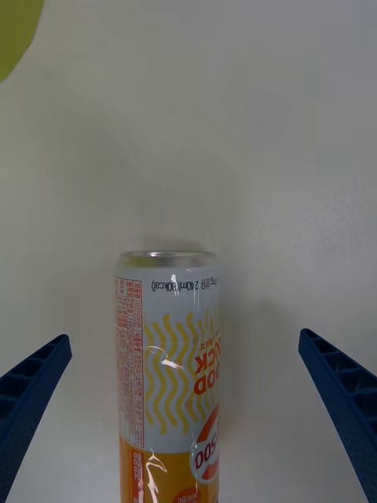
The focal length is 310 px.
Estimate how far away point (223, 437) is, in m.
0.18
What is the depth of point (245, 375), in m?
0.18
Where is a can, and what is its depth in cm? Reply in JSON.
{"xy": [169, 368], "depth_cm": 13.5}
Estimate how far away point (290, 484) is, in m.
0.18
